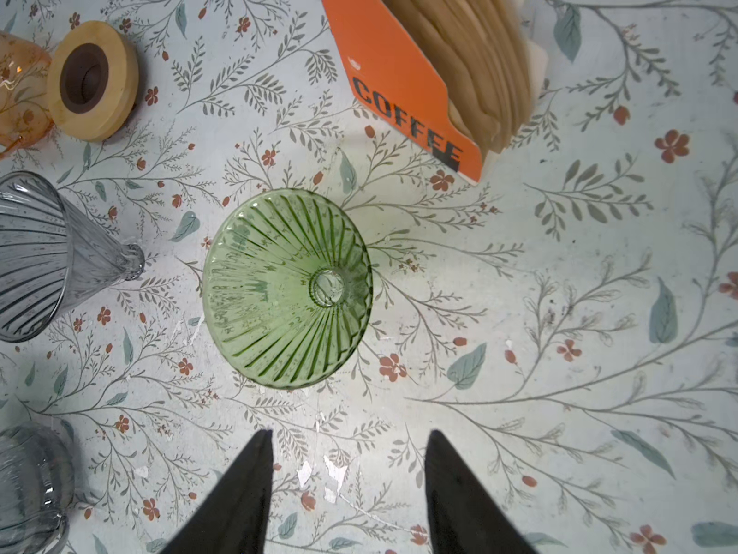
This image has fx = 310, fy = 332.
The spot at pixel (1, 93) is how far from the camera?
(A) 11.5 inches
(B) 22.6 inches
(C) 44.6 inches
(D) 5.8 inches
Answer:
(A) 11.5 inches
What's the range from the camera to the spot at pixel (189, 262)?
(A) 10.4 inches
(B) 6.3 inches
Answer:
(A) 10.4 inches
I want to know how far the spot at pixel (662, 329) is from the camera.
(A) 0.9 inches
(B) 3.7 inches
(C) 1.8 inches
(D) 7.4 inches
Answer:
(D) 7.4 inches
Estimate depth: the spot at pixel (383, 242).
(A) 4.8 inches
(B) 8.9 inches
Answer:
(B) 8.9 inches
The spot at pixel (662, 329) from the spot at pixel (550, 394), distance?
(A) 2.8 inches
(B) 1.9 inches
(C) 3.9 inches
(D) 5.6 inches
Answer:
(A) 2.8 inches
